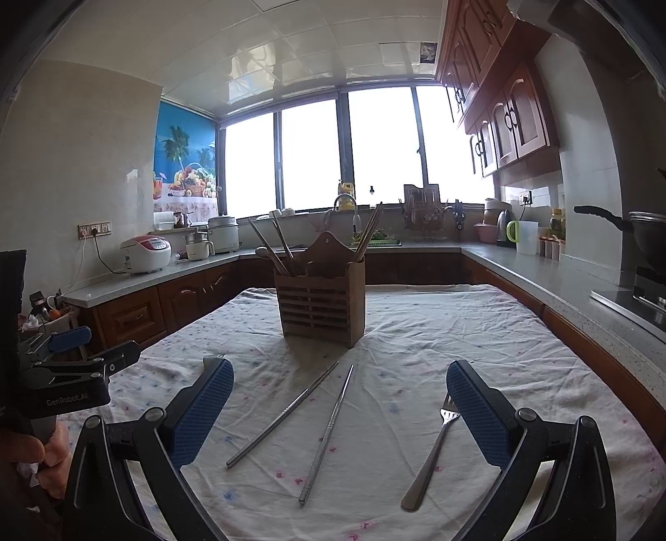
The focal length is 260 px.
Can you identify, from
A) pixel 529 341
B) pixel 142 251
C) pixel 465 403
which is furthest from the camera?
pixel 142 251

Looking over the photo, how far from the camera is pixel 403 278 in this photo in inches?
56.74

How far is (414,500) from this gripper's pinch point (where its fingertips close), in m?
0.140

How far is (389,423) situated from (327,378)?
0.388 ft

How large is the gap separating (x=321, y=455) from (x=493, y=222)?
173.1 cm

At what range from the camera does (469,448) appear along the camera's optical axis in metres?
0.178

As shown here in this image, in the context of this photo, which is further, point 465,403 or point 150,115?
point 150,115

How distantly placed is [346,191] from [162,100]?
1.879 meters

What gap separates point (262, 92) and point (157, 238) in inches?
68.83

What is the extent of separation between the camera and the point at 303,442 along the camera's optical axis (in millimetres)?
216

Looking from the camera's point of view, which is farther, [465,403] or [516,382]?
[516,382]

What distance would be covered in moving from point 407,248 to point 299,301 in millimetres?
1085

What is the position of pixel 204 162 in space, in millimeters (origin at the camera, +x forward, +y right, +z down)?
(2069, -1323, -1220)

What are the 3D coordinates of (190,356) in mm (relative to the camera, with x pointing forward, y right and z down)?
(386, -262, 124)

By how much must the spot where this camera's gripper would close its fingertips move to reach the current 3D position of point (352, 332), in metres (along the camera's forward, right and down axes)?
(0.287, 0.022, 0.040)

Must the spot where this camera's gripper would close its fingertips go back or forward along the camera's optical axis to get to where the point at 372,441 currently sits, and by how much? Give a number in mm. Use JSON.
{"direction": "forward", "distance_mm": 83}

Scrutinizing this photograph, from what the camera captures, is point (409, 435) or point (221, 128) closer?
point (409, 435)

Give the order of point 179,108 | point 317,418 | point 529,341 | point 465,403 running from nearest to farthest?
1. point 465,403
2. point 317,418
3. point 529,341
4. point 179,108

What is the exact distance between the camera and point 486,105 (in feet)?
3.462

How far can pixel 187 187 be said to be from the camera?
190.5 cm

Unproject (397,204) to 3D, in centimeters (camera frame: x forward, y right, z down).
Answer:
(203.8, 49.5, -68.0)

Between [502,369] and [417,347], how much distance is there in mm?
145

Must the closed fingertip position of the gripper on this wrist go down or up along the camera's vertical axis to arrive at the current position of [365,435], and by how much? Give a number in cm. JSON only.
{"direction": "down", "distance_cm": 11.1}

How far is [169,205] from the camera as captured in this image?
5.609ft

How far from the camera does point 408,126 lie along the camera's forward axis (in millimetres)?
1873

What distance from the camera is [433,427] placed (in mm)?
218

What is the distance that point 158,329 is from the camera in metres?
1.015
